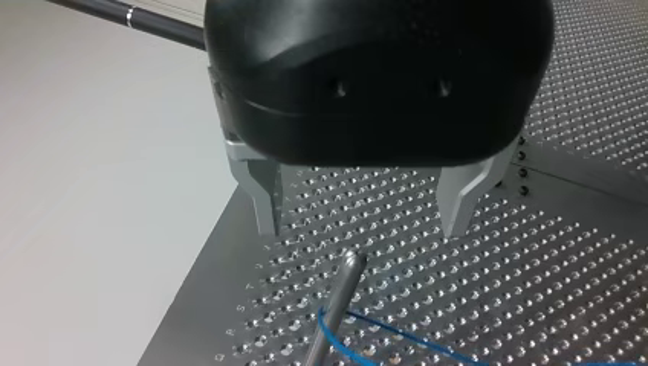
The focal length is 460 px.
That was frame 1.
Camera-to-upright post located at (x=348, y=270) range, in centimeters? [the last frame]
21.6 centimeters.
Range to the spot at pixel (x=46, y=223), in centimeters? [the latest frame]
40.0 centimeters.
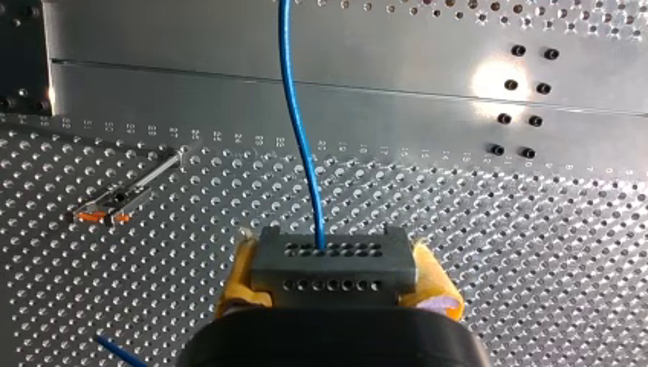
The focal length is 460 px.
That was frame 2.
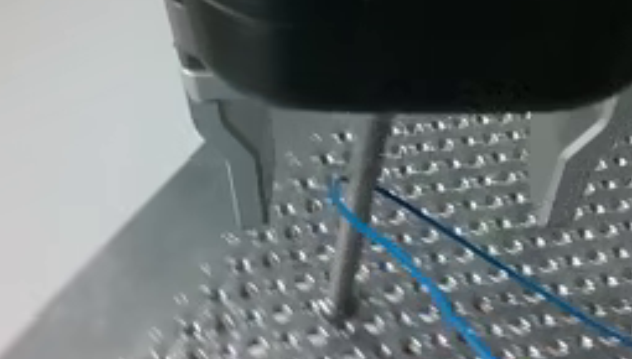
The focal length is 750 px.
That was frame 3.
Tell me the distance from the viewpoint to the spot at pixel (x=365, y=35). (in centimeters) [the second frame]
40.8 centimeters.
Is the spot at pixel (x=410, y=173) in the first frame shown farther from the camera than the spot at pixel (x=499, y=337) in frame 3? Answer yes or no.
Yes.
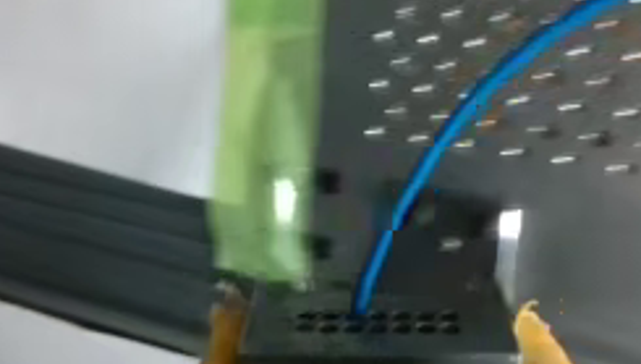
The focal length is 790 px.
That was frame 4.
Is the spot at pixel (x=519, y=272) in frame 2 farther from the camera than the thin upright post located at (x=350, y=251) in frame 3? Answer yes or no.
Yes.
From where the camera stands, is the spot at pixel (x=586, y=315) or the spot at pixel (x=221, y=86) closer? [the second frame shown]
The spot at pixel (x=221, y=86).
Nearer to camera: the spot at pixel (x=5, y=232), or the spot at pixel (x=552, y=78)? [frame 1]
The spot at pixel (x=5, y=232).
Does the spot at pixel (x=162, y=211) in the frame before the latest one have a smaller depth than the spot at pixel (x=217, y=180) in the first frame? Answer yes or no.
Yes.
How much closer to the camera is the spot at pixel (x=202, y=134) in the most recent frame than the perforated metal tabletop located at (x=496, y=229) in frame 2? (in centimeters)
9.4 centimeters.
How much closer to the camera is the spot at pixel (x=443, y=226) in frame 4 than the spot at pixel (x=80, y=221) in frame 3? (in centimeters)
9.6 centimeters.
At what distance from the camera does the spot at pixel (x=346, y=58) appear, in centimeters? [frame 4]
33.7 centimeters.
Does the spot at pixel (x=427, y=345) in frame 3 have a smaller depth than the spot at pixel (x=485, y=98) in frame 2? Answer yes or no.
Yes.
